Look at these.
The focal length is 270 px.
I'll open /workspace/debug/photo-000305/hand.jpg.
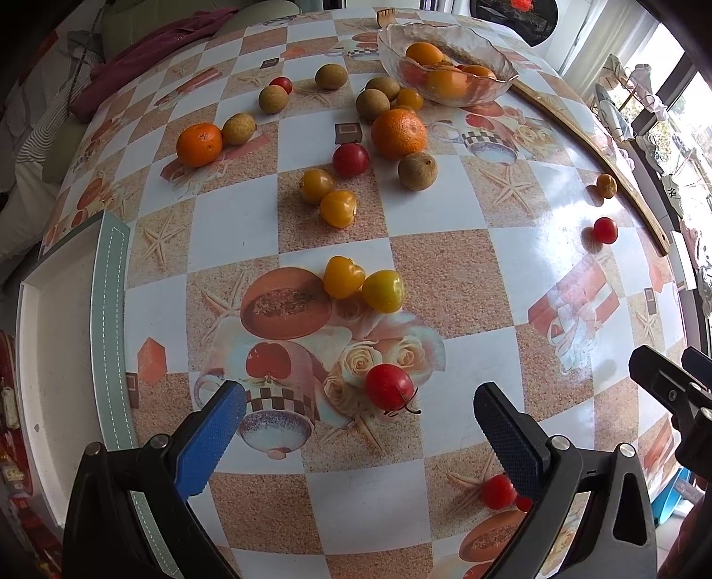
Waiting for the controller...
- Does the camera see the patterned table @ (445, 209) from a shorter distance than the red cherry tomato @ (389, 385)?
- No.
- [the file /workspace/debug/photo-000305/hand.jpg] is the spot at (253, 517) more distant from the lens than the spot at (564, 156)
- No.
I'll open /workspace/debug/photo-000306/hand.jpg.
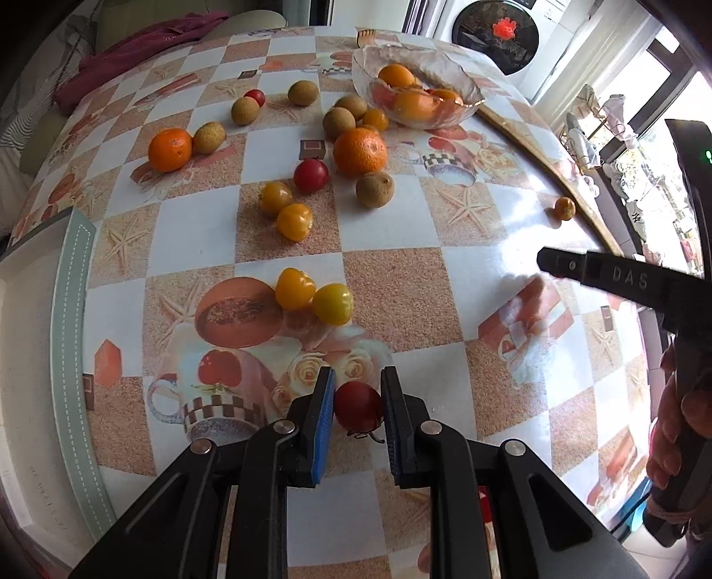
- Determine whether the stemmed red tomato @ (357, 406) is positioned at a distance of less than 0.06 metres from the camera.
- No.
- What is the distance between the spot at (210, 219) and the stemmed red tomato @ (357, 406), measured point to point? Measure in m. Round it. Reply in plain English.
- The real-world distance between the spot at (210, 219) and the stemmed red tomato @ (357, 406) is approximately 0.15 metres.
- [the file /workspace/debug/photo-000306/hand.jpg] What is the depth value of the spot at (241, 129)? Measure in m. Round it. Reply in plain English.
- From the lens, the spot at (241, 129) is about 0.19 metres away.
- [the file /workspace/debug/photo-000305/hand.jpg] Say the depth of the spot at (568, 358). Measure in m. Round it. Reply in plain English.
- The photo places the spot at (568, 358) at a depth of 0.14 metres.
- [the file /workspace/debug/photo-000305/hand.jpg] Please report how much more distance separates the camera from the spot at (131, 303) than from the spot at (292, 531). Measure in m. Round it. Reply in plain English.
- The distance from the camera to the spot at (131, 303) exceeds that to the spot at (292, 531) by 0.03 metres.
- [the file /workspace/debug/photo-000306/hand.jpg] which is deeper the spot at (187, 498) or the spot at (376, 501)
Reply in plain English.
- Of the spot at (187, 498) and the spot at (376, 501), the one with the larger depth is the spot at (376, 501).
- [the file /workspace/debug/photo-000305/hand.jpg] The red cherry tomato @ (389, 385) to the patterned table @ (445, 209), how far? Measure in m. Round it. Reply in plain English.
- Going straight from the red cherry tomato @ (389, 385) to the patterned table @ (445, 209) covers 0.11 metres.
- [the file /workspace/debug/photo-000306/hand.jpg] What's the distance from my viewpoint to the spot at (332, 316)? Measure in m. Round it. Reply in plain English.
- The spot at (332, 316) is at a depth of 0.14 metres.
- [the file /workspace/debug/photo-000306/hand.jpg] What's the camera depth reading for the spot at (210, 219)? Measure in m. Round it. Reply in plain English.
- Looking through the camera, the spot at (210, 219) is about 0.16 metres away.
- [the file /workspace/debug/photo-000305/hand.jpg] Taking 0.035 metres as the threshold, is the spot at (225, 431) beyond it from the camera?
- Yes.
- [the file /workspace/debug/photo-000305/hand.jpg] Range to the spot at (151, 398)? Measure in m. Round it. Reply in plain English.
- The distance between the lens and the spot at (151, 398) is 0.14 metres.
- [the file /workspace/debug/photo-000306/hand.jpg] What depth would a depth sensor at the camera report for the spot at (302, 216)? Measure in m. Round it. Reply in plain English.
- The distance between the camera and the spot at (302, 216) comes out to 0.15 metres.
